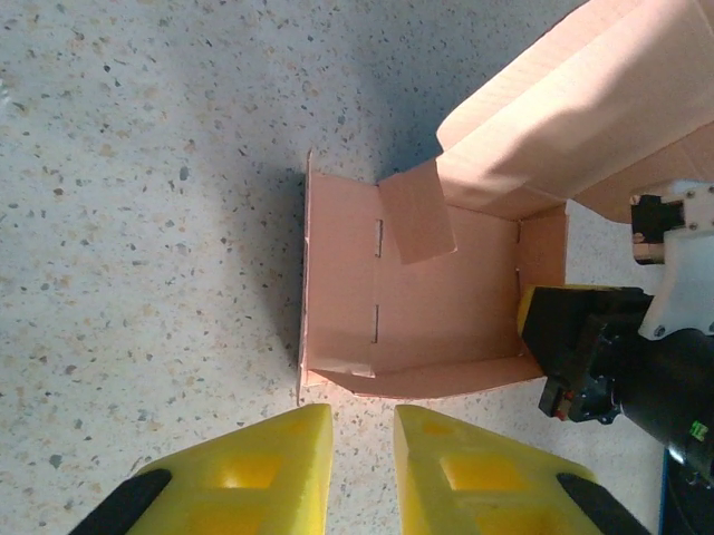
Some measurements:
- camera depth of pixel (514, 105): 181 mm
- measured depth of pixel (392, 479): 239 mm
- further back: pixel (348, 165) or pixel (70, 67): pixel (348, 165)
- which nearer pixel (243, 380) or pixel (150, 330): pixel (150, 330)
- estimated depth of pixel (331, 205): 210 mm
